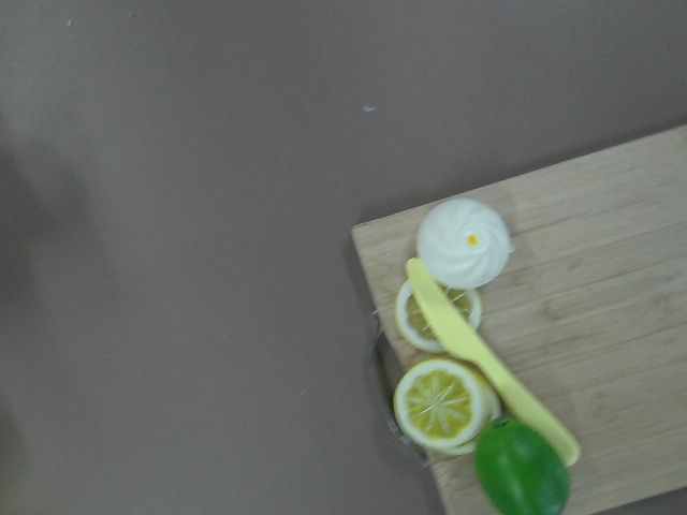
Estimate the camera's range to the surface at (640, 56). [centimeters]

approx. 35.5 centimeters

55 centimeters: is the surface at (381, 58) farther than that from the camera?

no

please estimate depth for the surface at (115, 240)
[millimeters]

approx. 369 millimeters

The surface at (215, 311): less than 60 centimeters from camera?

yes

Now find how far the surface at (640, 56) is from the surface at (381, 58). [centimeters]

approx. 18.5 centimeters

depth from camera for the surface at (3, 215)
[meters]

approx. 0.373 meters

